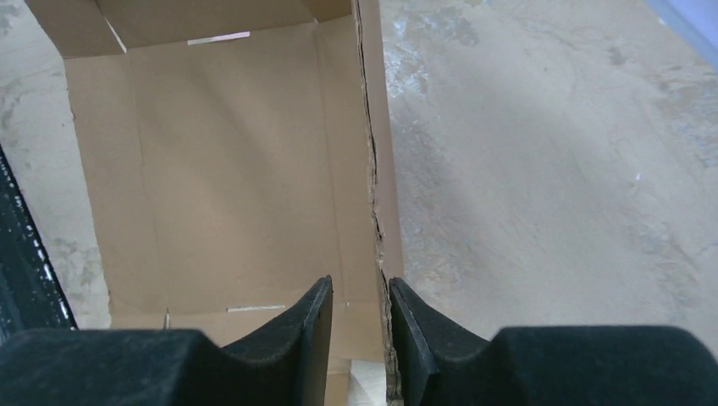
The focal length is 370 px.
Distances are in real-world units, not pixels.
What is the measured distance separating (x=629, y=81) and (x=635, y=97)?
0.02 metres

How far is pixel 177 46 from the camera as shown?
318 millimetres

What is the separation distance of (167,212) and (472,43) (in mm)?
365

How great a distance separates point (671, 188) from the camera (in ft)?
1.19

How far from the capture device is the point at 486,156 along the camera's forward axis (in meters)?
0.38

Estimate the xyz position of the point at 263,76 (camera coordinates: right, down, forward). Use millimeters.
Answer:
(-88, -113, 317)

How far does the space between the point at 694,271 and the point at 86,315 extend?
60.1cm

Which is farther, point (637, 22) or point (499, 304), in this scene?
point (637, 22)

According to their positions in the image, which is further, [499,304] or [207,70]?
[499,304]

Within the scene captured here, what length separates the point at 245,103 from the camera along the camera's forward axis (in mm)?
322

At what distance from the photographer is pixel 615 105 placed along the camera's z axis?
385 millimetres

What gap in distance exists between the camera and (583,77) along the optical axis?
1.292ft

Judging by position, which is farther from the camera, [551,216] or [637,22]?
[637,22]

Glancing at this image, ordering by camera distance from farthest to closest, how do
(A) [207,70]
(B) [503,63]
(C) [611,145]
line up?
(B) [503,63] → (C) [611,145] → (A) [207,70]

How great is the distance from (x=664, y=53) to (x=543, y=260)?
269mm

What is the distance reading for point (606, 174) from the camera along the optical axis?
1.212 ft

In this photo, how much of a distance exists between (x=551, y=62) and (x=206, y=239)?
40.5 cm

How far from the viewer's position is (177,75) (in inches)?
12.68

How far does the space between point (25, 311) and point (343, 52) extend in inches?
16.28

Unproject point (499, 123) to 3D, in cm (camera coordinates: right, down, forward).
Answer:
(14.2, -8.9, 38.9)

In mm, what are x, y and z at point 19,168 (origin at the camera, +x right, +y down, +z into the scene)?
(-397, -44, 415)

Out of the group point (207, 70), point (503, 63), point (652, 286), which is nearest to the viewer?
point (207, 70)

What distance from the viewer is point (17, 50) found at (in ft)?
1.48
